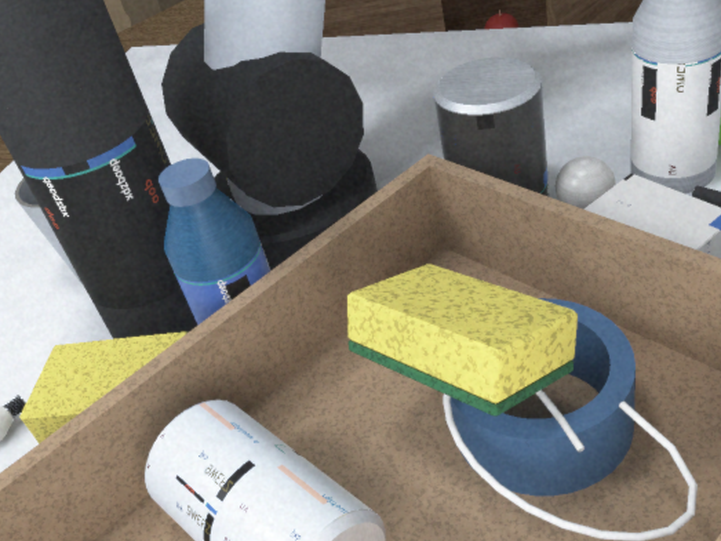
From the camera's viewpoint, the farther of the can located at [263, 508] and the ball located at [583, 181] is the ball.
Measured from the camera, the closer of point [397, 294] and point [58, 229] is point [397, 294].
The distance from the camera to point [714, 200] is 57.8 cm.
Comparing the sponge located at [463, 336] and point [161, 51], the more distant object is point [161, 51].
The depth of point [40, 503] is 43.5 cm.
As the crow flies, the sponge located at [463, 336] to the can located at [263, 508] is 12.2 cm.
